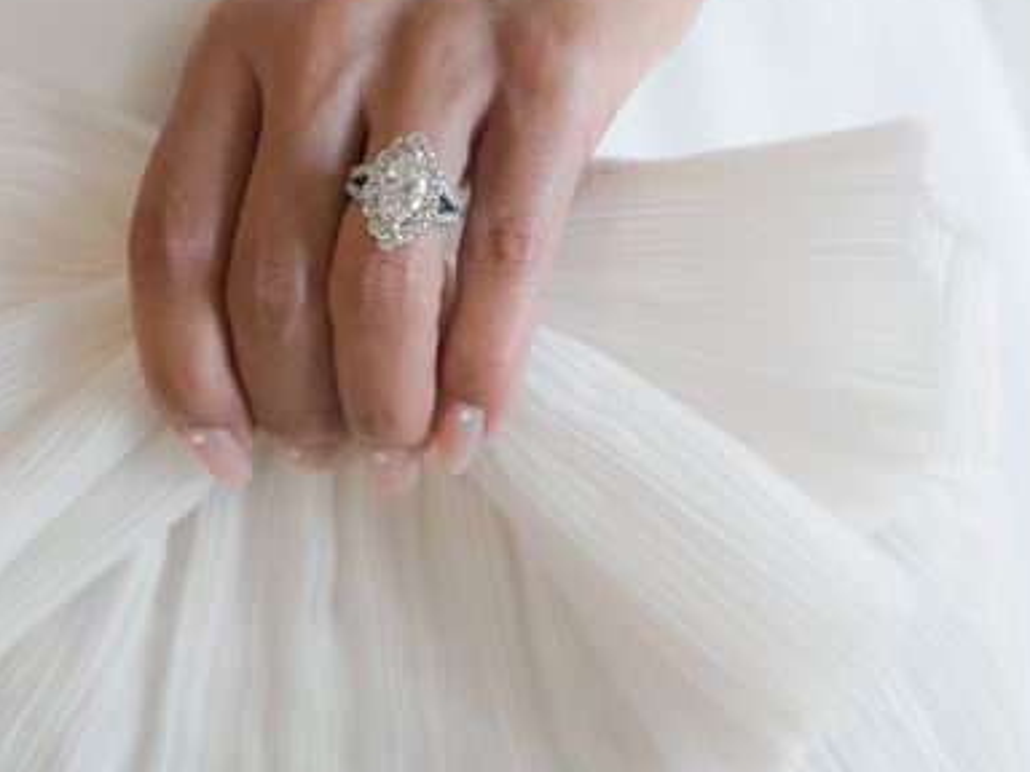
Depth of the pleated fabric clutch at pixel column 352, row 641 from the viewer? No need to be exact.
Approximately 0.51 m.

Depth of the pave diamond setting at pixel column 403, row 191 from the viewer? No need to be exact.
Approximately 0.50 m.

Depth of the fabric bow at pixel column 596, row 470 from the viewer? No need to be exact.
Approximately 0.49 m.

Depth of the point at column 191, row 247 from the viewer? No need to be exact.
Approximately 0.51 m.

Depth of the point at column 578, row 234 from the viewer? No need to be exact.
Approximately 0.52 m.

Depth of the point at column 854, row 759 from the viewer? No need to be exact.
Approximately 0.50 m.

